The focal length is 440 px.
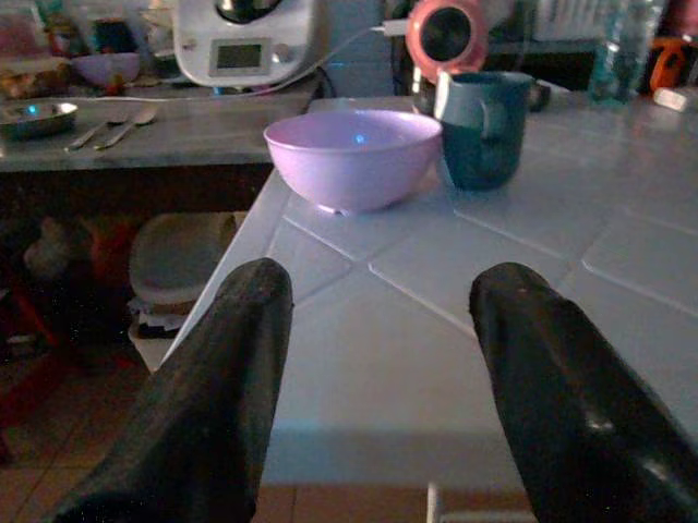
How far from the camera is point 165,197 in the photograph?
0.564 metres

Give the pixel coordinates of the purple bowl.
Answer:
(351, 156)

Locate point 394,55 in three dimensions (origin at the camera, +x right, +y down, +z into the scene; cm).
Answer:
(9.4, -41.1, 90.0)

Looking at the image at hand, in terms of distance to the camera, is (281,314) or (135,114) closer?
(281,314)

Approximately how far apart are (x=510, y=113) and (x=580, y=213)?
0.100 meters

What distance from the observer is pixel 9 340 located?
1065 mm

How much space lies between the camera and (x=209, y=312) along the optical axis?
79mm

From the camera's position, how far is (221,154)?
21.90 inches

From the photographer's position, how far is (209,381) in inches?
2.39

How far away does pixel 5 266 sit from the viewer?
902 mm

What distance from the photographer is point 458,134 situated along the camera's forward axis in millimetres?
369

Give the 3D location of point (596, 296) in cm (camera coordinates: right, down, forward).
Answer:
(14.7, 2.5, 25.9)

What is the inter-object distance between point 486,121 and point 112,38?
0.918 metres

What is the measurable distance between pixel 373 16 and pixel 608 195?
0.655 metres

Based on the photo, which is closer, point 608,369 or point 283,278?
point 608,369

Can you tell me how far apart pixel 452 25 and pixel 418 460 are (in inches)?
26.38

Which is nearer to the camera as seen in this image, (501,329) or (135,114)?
(501,329)

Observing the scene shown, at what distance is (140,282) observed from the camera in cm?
96.6
